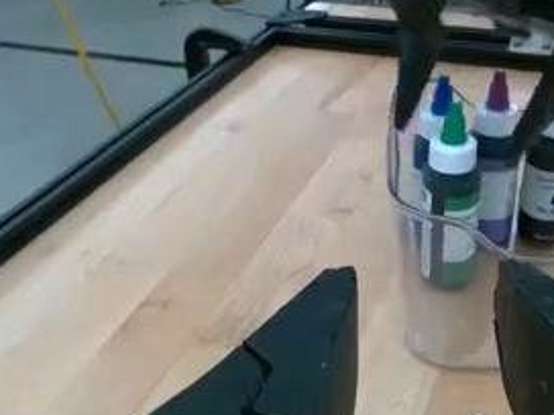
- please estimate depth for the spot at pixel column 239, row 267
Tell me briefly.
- Its depth is about 448 mm.
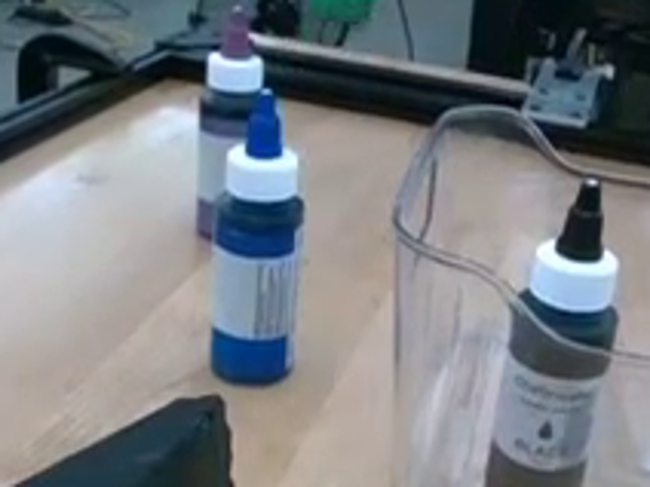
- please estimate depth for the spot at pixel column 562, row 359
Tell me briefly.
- Its depth is about 306 mm.
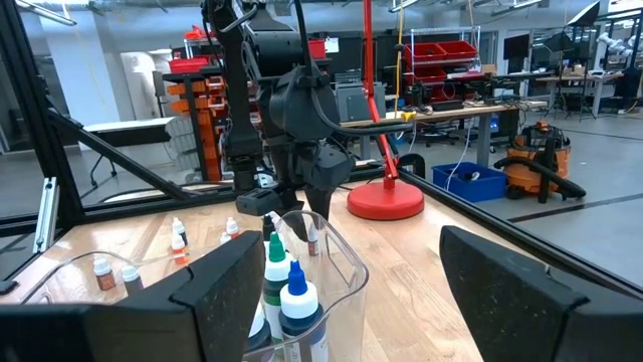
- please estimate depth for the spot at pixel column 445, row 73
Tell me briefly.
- Its depth is about 3641 mm.
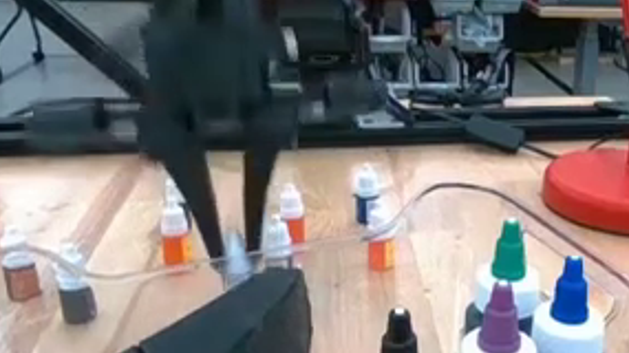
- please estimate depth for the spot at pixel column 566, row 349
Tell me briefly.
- Its depth is about 247 mm.
